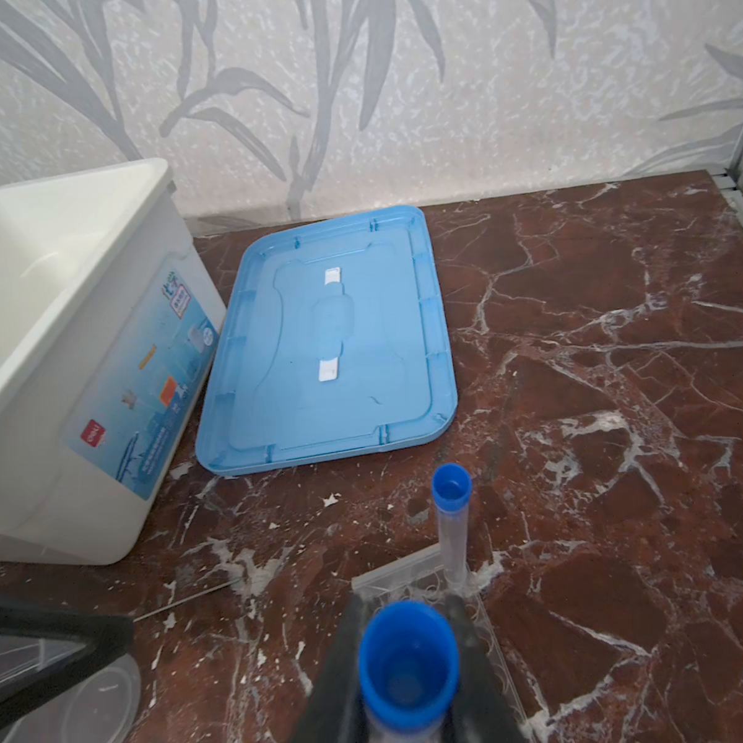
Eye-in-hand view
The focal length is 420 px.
To reach the white bin located at (33, 336), which way would the blue lid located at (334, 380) need to slide across the image, right or left?
left

If the robot picked up the blue cap located at (449, 481), which way would it have to carry it in the image to reach the white bin located at (33, 336), down or up?
up

which way does the blue cap located at (449, 481) need to move to get to the label? left or right?
left

Answer farther or closer: relative to the camera, which way must the blue cap located at (449, 481) move to reach the blue lid?
farther

What depth direction, closer to the camera or farther from it, takes the label to the blue cap located at (449, 481)?
closer

Camera-relative depth: does the white bin located at (33, 336) move closer or farther to get to the blue lid?
farther

